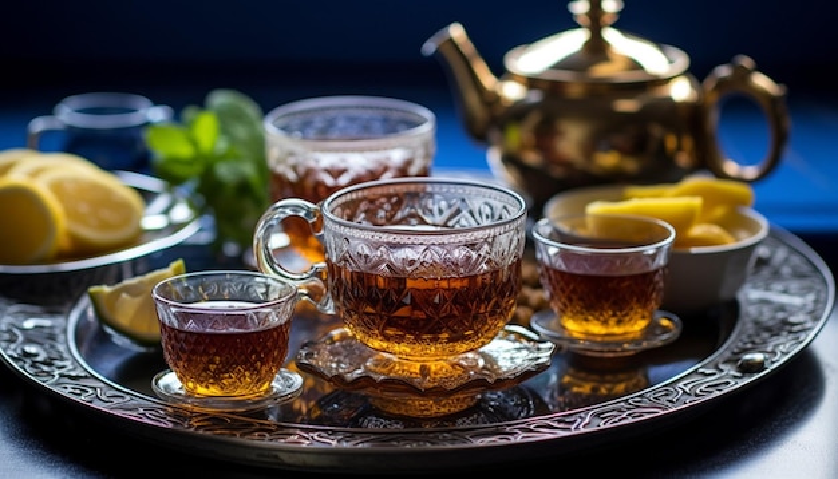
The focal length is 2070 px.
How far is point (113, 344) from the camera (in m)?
0.937
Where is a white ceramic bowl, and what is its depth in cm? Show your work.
Pixel: (688, 262)
Edge pixels: (549, 201), (744, 276)
Apparent span = sqrt((744 - 549)^2 + (276 - 201)^2) = 209 px
Actual span ≈ 9.8 cm
Distance = focal length * actual span / apparent span = 2070 * 9.8 / 209 = 97.1 cm
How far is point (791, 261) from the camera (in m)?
1.043
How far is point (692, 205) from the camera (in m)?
0.969
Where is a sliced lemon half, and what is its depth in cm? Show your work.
Pixel: (95, 209)
Edge pixels: (42, 171), (137, 238)
Apparent span = sqrt((137 - 42)^2 + (238 - 171)^2) = 116 px
Actual span ≈ 5.9 cm
Distance = focal length * actual span / apparent span = 2070 * 5.9 / 116 = 105.3 cm
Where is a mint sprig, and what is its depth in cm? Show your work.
Pixel: (217, 161)
Edge pixels: (194, 106), (250, 241)
Apparent span = sqrt((250 - 194)^2 + (241 - 106)^2) = 146 px
Actual span ≈ 7.6 cm
Distance = focal length * actual span / apparent span = 2070 * 7.6 / 146 = 107.8 cm
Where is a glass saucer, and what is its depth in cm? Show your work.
Pixel: (414, 376)
Edge pixels: (299, 365), (548, 363)
Apparent span = sqrt((548 - 299)^2 + (365 - 363)^2) = 249 px
Actual span ≈ 10.5 cm
Distance = focal length * actual span / apparent span = 2070 * 10.5 / 249 = 87.3 cm
